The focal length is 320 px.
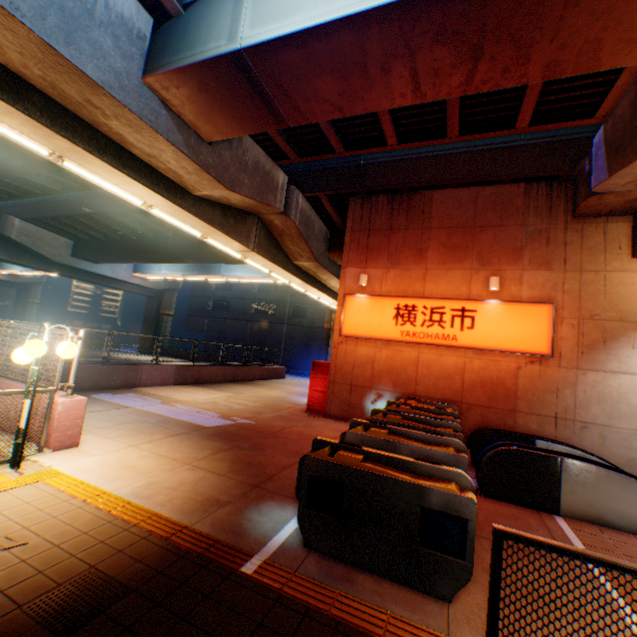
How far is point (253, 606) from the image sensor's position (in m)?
2.89

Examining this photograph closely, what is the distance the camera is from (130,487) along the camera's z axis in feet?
15.8

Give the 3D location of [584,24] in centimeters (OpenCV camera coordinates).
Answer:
(397, -438, 475)

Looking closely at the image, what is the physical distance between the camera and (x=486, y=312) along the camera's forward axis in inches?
409

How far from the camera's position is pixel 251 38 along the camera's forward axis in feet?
18.9

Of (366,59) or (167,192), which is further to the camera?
(167,192)

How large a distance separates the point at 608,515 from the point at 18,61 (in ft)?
42.7

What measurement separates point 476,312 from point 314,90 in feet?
26.2

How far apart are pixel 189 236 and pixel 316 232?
10077 millimetres

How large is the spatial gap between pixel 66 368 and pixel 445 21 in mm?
13518

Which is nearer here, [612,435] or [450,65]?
[450,65]

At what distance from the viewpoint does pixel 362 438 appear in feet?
18.0

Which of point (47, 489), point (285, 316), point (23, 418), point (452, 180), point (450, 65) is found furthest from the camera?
point (285, 316)

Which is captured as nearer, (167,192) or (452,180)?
(167,192)

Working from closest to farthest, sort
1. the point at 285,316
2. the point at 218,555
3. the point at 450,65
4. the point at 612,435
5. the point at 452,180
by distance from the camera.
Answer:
the point at 218,555 → the point at 450,65 → the point at 612,435 → the point at 452,180 → the point at 285,316

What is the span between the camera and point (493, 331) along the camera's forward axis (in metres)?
10.2

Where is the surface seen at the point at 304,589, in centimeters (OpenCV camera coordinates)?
(-14, 268, 314)

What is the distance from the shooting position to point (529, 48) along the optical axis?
204 inches

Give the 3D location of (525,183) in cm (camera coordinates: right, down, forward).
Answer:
(694, -453, 1070)

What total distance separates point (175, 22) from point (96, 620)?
961 centimetres

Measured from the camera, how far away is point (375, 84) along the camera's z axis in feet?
20.4

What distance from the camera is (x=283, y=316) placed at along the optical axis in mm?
41625

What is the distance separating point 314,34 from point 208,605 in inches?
309
